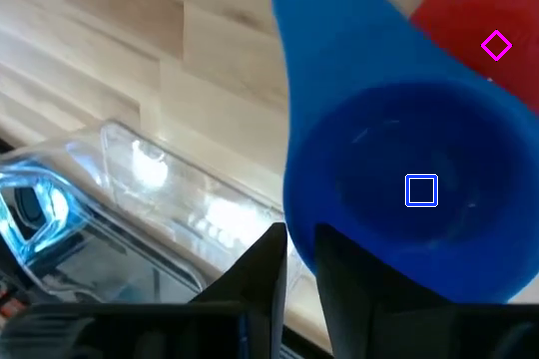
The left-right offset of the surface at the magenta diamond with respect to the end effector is 0.081 m to the right.
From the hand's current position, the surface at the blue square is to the right.
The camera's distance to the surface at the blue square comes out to 0.130 m.
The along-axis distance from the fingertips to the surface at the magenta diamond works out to 0.046 m.
